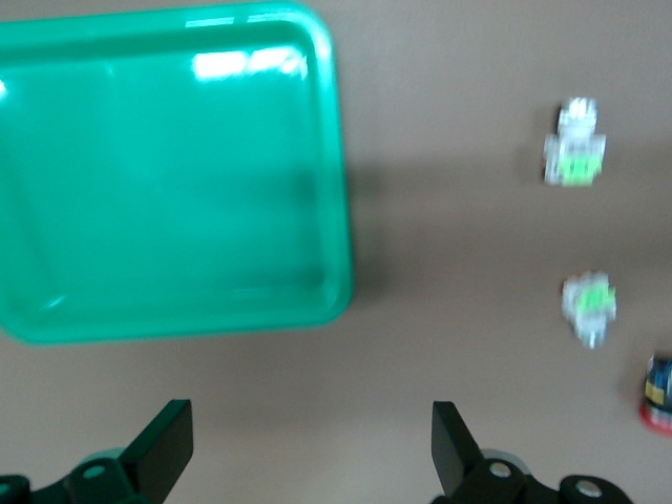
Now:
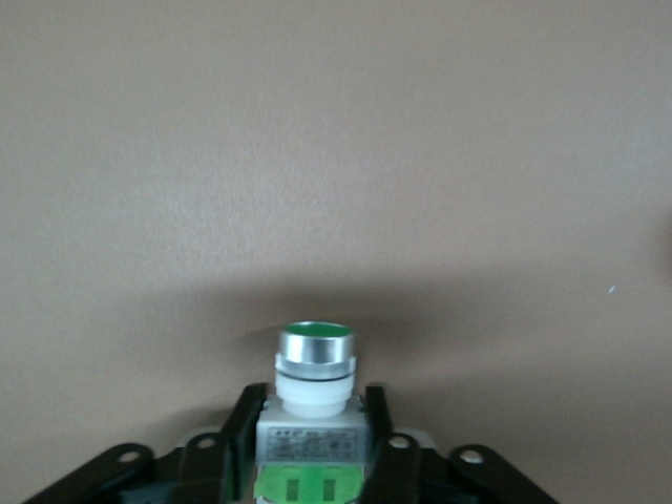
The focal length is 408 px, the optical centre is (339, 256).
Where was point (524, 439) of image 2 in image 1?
[650, 161]
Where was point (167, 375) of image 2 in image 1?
[501, 107]
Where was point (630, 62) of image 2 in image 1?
out of view
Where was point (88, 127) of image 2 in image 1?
out of view
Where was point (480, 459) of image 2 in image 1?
on the gripper
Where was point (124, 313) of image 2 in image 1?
[489, 74]
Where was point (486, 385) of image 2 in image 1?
[642, 132]
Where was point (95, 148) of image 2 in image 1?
out of view
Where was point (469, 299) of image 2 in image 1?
[649, 86]
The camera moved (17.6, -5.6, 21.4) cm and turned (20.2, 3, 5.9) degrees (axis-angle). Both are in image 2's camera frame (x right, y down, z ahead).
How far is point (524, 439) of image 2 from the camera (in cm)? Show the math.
Same point in image 1: (650, 161)
Lens distortion: small
Corrected for the turn = (650, 161) rotated by (-20.2, -3, -5.9) degrees = (605, 279)
Disparity in y = 279 - 439 = -160 px
Pixels from centre = 279 - 256 = 23 px
Depth = (focal length * move down - pixels from centre * move ahead) / disparity = (408 * (-5.6) - 23 * 21.4) / (-160) = (-2284.8 - 492.2) / (-160) = -2777 / (-160) = 17.4 cm
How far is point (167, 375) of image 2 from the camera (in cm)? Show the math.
Same point in image 1: (501, 107)
Lens distortion: small
Corrected for the turn = (501, 107) rotated by (-20.2, -3, -5.9) degrees = (459, 245)
Disparity in x = 459 - 167 = 292 px
Pixels from centre = 459 - 339 = 120 px
Depth = (focal length * move right - pixels from centre * move ahead) / disparity = (408 * 17.6 - 120 * 21.4) / 292 = (7180.8 - 2568) / 292 = 4612.8 / 292 = 15.8 cm
